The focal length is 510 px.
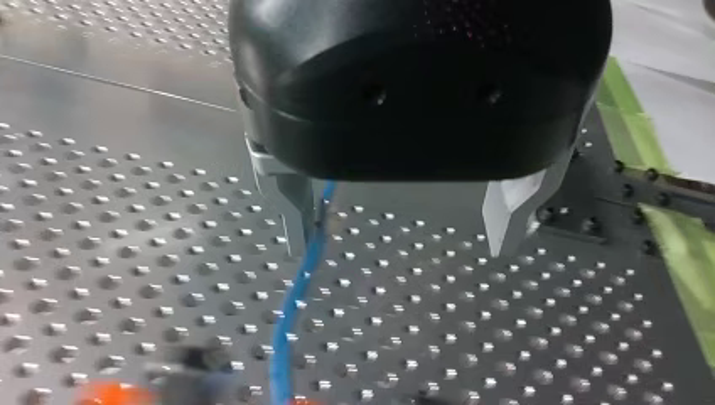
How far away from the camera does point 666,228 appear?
1.202 feet

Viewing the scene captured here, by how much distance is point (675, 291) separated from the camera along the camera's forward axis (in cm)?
32.5

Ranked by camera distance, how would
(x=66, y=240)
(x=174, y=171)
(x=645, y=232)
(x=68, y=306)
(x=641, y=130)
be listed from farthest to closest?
1. (x=641, y=130)
2. (x=645, y=232)
3. (x=174, y=171)
4. (x=66, y=240)
5. (x=68, y=306)

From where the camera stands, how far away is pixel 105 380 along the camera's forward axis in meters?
0.21

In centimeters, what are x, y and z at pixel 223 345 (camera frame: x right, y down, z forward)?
(-6.4, 5.8, 23.6)

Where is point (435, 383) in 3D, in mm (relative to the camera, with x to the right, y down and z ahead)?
(35, 79, 244)

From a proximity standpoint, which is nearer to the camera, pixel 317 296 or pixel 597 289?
pixel 317 296

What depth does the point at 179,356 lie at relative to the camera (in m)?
0.23

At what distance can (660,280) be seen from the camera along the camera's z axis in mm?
328

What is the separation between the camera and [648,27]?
689mm

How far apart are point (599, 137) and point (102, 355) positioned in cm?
40.6

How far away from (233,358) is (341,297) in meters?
0.06

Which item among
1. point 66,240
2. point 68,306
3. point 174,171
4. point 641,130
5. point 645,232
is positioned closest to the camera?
point 68,306

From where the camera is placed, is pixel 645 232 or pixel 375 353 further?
pixel 645 232

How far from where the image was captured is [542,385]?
25.6cm

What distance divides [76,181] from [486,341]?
24.1 cm

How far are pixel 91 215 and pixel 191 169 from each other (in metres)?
0.06

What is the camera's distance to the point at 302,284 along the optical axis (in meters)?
0.27

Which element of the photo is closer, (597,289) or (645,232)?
(597,289)

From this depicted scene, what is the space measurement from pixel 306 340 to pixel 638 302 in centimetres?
20.4

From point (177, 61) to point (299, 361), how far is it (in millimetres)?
268

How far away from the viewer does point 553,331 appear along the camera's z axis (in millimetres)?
285

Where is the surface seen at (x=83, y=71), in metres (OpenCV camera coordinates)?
(-0.197, -0.103, 0.361)
